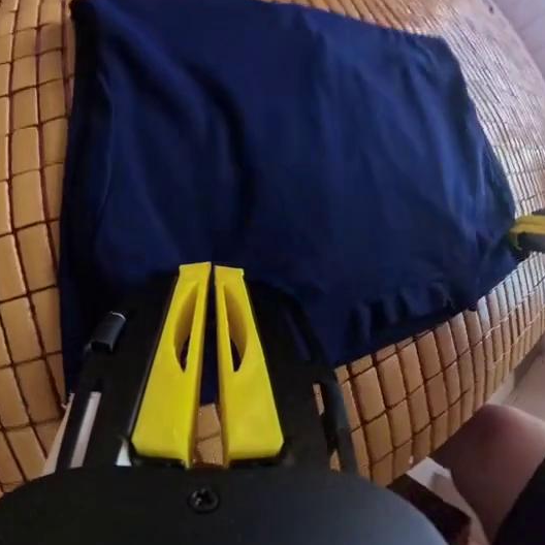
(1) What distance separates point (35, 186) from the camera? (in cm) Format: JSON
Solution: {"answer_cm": 18.1}
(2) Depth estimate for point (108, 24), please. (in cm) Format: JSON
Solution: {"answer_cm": 19.5}
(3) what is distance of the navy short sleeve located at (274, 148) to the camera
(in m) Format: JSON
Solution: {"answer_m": 0.256}
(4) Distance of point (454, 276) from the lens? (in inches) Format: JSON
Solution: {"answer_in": 13.1}
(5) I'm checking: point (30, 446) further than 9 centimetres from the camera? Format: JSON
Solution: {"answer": true}
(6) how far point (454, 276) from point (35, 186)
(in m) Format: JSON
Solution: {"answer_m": 0.454}
